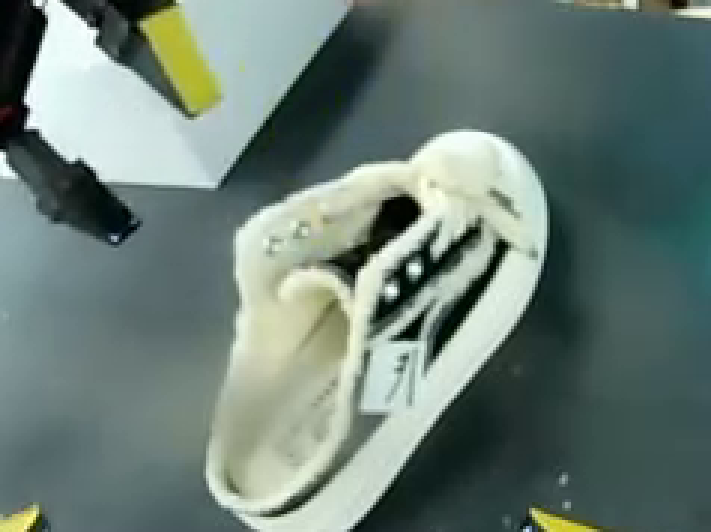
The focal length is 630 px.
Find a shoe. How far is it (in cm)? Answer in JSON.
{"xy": [383, 282], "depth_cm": 26.9}
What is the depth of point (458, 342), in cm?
30.1
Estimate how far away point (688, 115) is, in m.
0.359
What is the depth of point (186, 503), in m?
0.349
